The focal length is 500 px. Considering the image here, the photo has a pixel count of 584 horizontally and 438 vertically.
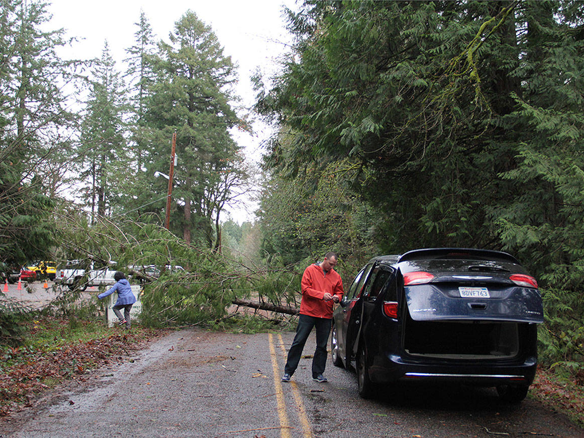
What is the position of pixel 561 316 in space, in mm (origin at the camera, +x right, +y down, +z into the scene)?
(4595, 1669, 8553)

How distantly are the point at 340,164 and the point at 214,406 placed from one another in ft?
27.6

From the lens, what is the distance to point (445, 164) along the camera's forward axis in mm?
10963

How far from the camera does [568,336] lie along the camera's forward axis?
808 cm

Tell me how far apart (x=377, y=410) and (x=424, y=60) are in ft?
23.0

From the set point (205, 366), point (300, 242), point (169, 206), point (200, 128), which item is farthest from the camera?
point (200, 128)

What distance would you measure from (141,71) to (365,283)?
50795mm

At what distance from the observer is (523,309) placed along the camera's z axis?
5345 mm

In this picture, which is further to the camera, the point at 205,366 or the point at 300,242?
the point at 300,242

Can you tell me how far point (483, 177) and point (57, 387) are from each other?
9188mm

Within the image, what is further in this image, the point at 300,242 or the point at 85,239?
the point at 300,242

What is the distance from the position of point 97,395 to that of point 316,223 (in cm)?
2002

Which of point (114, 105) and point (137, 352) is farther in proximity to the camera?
point (114, 105)

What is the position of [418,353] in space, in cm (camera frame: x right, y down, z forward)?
(140, 150, 555)

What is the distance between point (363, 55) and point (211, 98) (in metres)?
36.7

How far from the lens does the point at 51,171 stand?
799cm

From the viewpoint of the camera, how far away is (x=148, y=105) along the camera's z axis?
148ft

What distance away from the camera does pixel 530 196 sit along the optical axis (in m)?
9.74

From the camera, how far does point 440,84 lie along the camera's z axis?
1011 centimetres

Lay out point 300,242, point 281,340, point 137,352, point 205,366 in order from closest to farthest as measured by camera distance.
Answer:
point 205,366, point 137,352, point 281,340, point 300,242

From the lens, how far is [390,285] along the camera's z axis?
5.87 metres

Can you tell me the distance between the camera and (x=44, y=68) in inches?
371

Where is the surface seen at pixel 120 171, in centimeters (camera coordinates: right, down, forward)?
(-1437, -399, 4155)
